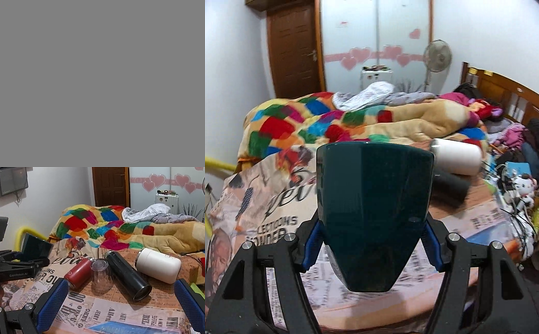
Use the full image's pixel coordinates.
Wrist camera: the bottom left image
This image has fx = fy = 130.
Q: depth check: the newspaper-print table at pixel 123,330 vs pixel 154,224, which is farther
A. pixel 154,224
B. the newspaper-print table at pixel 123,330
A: A. pixel 154,224
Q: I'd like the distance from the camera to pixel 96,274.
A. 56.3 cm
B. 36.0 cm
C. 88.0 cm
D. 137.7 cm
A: B. 36.0 cm
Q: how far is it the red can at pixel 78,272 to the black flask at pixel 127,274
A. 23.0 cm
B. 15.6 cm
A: B. 15.6 cm
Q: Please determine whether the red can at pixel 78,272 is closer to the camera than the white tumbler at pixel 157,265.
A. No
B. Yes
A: A. No
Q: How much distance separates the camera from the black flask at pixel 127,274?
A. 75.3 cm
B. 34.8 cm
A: B. 34.8 cm
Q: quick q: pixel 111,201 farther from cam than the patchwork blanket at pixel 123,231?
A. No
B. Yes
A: B. Yes
